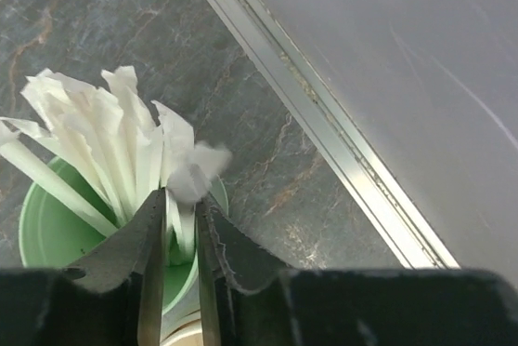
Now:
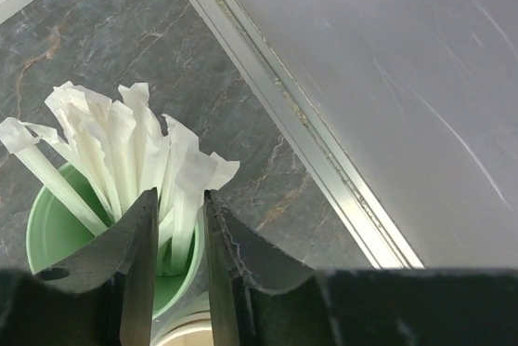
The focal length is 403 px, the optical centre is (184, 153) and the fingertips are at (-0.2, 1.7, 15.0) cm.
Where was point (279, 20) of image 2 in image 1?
out of view
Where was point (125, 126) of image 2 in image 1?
[112, 115]
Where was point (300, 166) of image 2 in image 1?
[310, 145]
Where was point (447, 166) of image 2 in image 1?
[475, 143]
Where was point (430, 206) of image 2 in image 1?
[453, 185]
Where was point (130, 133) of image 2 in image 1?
[118, 123]
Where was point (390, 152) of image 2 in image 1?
[408, 127]
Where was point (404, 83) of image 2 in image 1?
[425, 51]
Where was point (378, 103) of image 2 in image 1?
[394, 75]
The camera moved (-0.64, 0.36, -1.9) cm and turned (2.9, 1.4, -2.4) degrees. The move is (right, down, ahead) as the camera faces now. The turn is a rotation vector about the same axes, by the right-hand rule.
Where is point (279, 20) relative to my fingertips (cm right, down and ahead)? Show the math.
In image 1: out of view, so can't triangulate
Estimated depth: about 34.8 cm
Right of the camera = (x - centre x) * depth / focal length = (279 - 184) * 34.8 / 403 = 8.2 cm
Down from the camera = (y - centre y) * depth / focal length = (20 - 153) * 34.8 / 403 = -11.5 cm
Offset = (right, down, depth) - fingertips = (8.2, -11.5, 34.8) - (-0.2, 1.7, 15.0) = (8.4, -13.2, 19.8) cm
Between the fingers? no
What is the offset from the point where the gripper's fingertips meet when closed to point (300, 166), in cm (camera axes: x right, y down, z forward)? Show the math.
In image 1: (310, 145)
Lens distortion: small
Without the rotation = (310, 145) rotated by (-2.9, -1.4, 2.4) degrees = (299, 170)
Shift in y = 170 - 166 = 4 px, too small to triangulate
Estimated depth: about 36.8 cm
Right of the camera = (x - centre x) * depth / focal length = (300 - 184) * 36.8 / 403 = 10.6 cm
Down from the camera = (y - centre y) * depth / focal length = (166 - 153) * 36.8 / 403 = 1.2 cm
Offset = (right, down, depth) - fingertips = (10.6, 1.2, 36.8) - (-0.2, 1.7, 15.0) = (10.8, -0.5, 21.8) cm
Between the fingers? no
